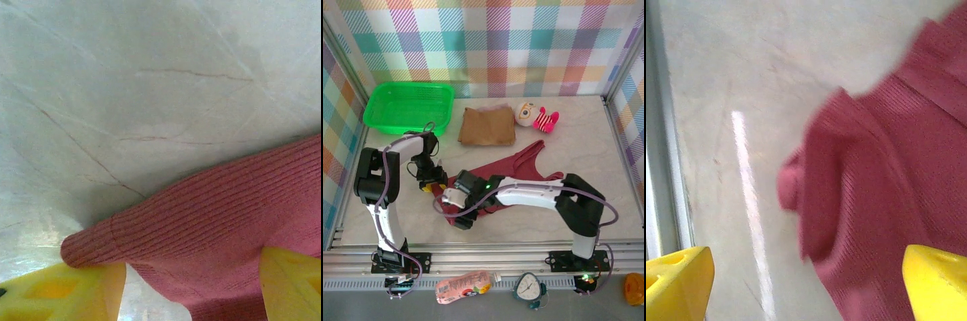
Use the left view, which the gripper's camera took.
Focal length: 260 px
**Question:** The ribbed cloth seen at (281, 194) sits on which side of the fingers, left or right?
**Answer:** That's right.

